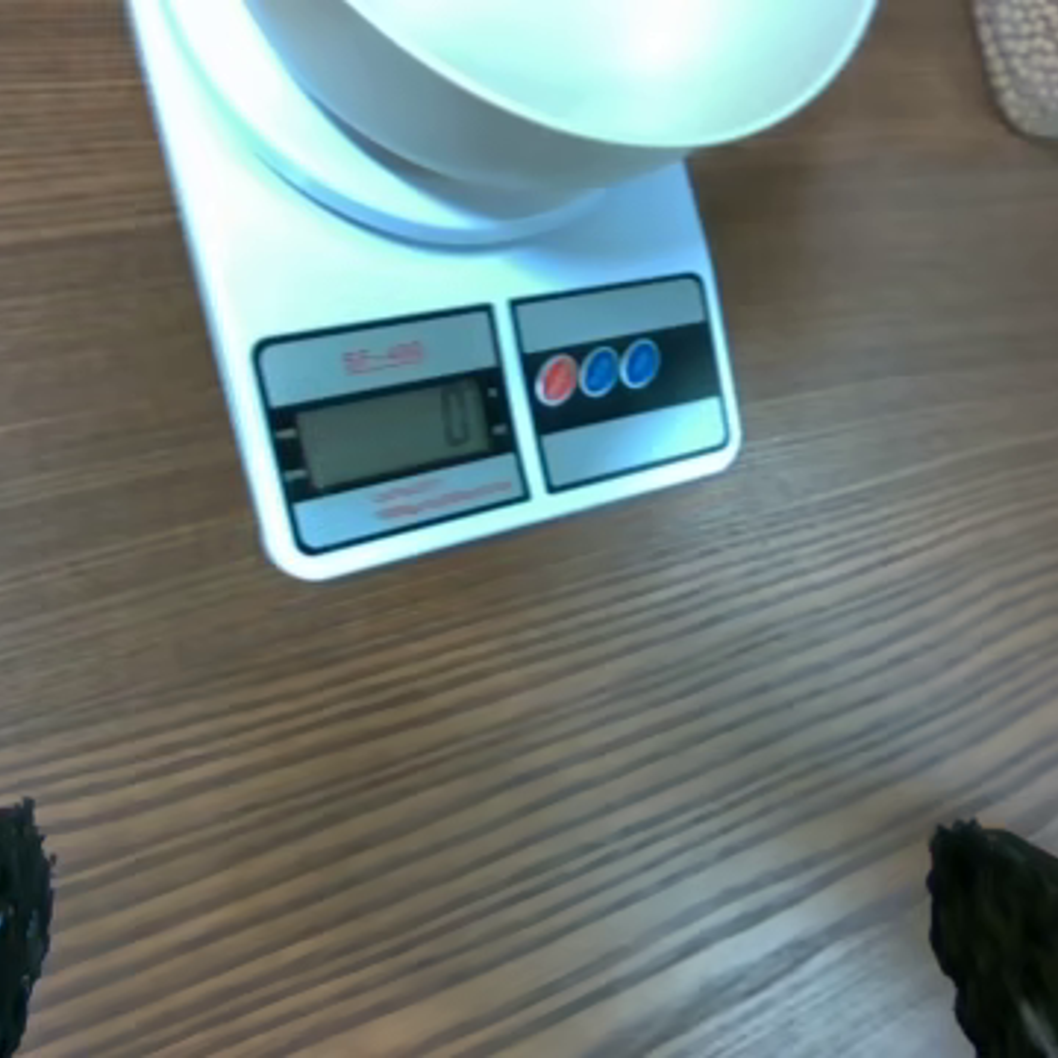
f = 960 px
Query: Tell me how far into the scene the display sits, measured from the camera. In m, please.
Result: 0.249 metres
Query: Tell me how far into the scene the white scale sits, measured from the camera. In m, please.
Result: 0.259 metres
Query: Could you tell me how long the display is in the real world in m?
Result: 0.050 metres
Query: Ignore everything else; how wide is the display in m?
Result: 0.020 metres
